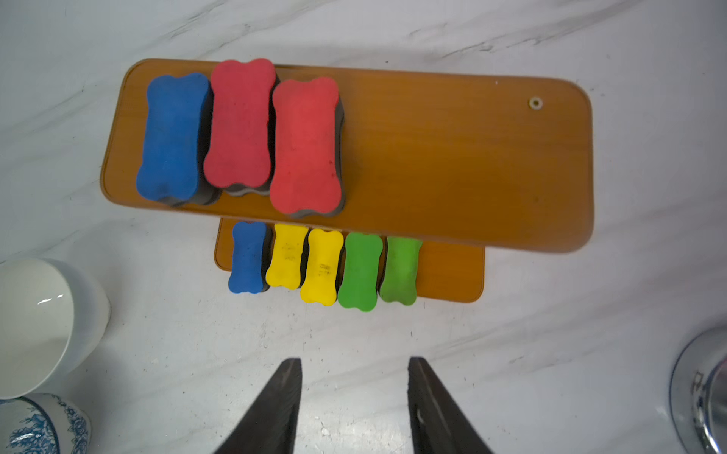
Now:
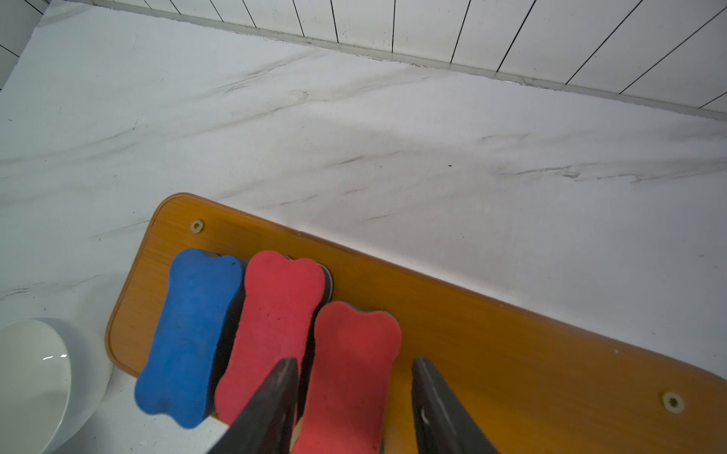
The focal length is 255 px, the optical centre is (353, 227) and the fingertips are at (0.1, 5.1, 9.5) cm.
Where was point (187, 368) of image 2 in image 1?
[177, 156]
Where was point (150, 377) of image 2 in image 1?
[146, 172]
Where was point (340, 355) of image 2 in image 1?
[295, 113]
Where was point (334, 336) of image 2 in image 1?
[288, 102]
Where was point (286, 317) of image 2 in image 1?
[249, 101]
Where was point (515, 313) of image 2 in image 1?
[425, 77]
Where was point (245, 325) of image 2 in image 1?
[217, 114]
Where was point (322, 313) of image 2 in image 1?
[276, 90]
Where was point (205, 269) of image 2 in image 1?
[176, 85]
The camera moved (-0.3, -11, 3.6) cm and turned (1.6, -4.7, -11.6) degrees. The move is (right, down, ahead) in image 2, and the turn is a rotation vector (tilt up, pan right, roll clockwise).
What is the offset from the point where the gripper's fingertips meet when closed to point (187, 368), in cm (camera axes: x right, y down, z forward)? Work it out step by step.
Match in image 1: (177, 156)
Lens distortion: small
Without the rotation = (177, 156) rotated by (-1.6, 4.7, 11.6) degrees = (223, 137)
Parallax in y = 137 − 368 = -231 px
Pixels from centre = 137 − 227 = -90 px
Depth = (focal length × move down − pixels from centre × move ahead) ÷ parallax = (255 × (-11) − (-90) × 3.6) ÷ (-231) = (-2805 − (-324)) ÷ (-231) = -2481 ÷ (-231) = 10.7 cm
Right of the camera ≈ -7.0 cm
Down from the camera ≈ 5.5 cm
From the fingertips = (right, down, depth) − fingertips = (-7.0, 5.5, 10.7) − (0.1, 5.1, 9.5) = (-7.1, 0.4, 1.2) cm
Is that point where the fingertips would close? no
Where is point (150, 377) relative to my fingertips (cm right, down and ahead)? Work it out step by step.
Match in image 1: (146, 172)
Lens distortion: small
Without the rotation = (146, 172) rotated by (-1.6, 4.7, 11.6) degrees = (193, 147)
Parallax in y = 147 − 377 = -230 px
Pixels from centre = 147 − 227 = -80 px
Depth = (focal length × move down − pixels from centre × move ahead) ÷ parallax = (255 × (-11) − (-80) × 3.6) ÷ (-230) = (-2805 − (-288)) ÷ (-230) = -2517 ÷ (-230) = 10.9 cm
Right of the camera ≈ -8.7 cm
Down from the camera ≈ 6.0 cm
From the fingertips = (right, down, depth) − fingertips = (-8.7, 6.0, 10.9) − (0.1, 5.1, 9.5) = (-8.8, 0.9, 1.4) cm
Is that point where the fingertips would close? no
